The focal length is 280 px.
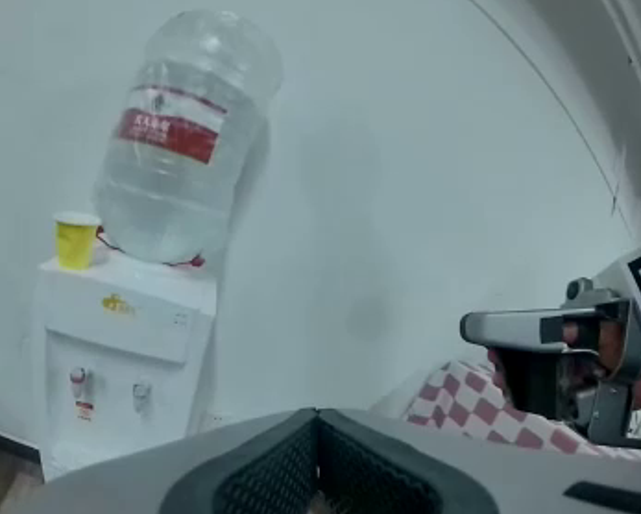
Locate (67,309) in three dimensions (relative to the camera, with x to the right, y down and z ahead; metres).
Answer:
(-0.384, 0.074, 0.330)

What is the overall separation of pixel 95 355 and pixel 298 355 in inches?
21.60

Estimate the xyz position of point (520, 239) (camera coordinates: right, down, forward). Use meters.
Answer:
(0.883, -0.088, 1.095)

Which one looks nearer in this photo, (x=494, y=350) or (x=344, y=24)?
(x=494, y=350)

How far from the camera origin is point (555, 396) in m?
0.175

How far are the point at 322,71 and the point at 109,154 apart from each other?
22.55 inches

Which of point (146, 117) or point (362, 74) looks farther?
point (362, 74)

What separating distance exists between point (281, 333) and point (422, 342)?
0.538 m

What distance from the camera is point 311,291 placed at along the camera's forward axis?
78.3cm

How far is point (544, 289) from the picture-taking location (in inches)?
49.36

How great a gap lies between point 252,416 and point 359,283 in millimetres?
538

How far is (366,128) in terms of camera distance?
0.763 meters

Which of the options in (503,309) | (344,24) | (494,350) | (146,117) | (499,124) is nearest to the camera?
(494,350)

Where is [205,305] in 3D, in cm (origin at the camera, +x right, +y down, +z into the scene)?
(-19.0, 8.0, 43.7)

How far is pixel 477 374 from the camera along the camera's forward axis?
0.849m

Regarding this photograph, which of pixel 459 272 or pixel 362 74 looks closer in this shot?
pixel 362 74

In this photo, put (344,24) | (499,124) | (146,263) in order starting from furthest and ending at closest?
(499,124)
(344,24)
(146,263)

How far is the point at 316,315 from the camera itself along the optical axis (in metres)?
0.802

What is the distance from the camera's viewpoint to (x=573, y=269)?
137.3 centimetres

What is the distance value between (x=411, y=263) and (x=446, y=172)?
33.1 centimetres

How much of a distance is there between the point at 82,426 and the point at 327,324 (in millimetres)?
666

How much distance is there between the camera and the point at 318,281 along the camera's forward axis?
787 mm

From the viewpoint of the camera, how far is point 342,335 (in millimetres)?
844
